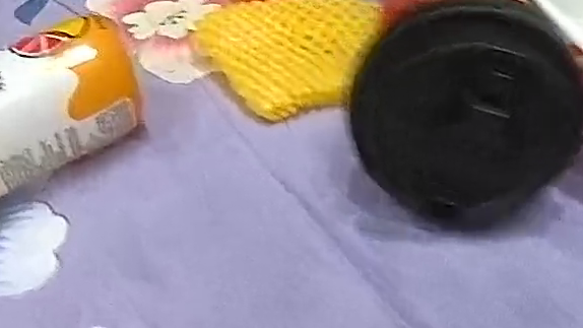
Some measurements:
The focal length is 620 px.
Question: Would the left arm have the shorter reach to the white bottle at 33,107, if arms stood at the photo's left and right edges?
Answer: Yes.

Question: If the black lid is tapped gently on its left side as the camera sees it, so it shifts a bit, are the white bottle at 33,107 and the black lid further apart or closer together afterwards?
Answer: Further apart.

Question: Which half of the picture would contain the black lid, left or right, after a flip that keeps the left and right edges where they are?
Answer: Right.

